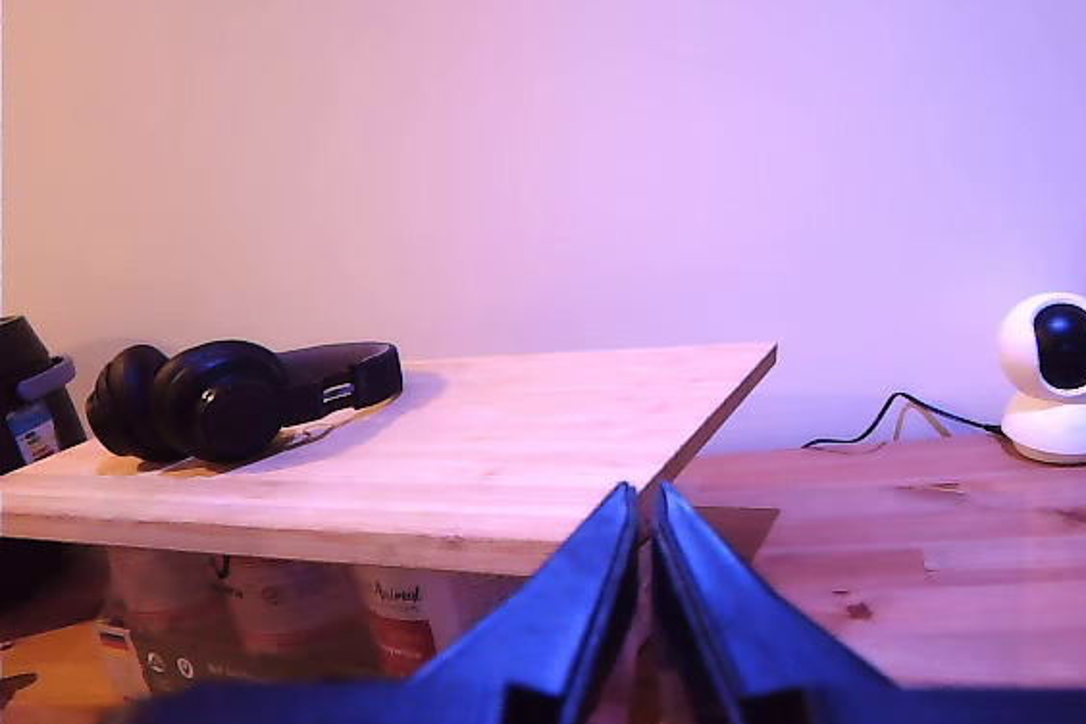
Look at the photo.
A gripper closing on the headphones needs an opening of about 6.9 centimeters.
The camera sees the headphones at a depth of 49.8 centimeters.
